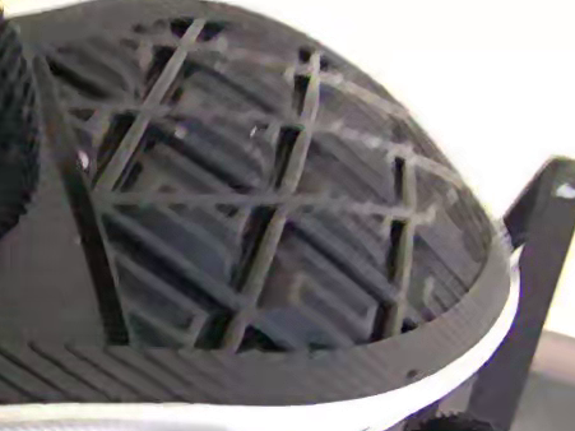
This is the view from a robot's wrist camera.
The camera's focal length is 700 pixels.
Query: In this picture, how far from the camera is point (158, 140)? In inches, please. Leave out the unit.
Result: 3.6
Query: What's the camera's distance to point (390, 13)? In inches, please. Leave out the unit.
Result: 9.4
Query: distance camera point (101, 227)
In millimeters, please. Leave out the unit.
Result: 82
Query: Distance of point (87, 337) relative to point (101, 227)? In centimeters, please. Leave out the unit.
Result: 1.4
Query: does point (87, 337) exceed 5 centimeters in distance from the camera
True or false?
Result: True.
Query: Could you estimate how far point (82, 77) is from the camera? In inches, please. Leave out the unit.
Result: 3.6
